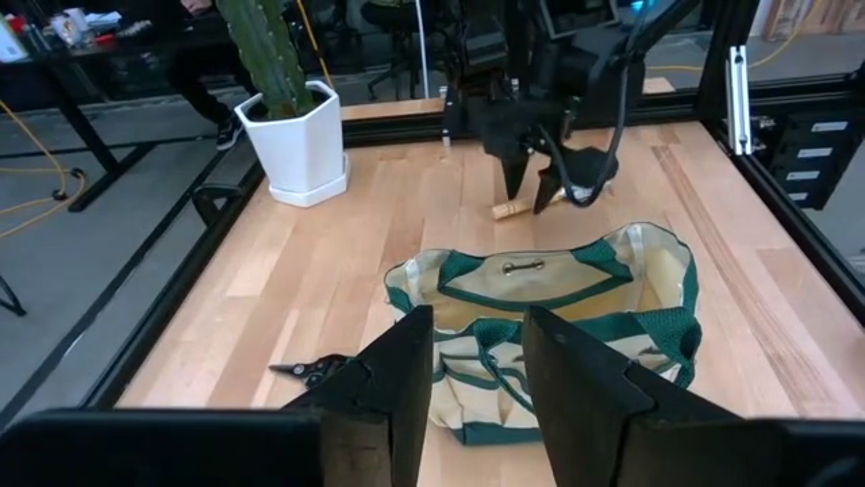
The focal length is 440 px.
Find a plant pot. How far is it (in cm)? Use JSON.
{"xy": [299, 142], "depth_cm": 59.2}
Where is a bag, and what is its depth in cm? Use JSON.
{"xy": [616, 284], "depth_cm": 32.0}
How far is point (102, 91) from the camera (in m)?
3.600
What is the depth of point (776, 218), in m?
0.532
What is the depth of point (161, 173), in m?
2.749
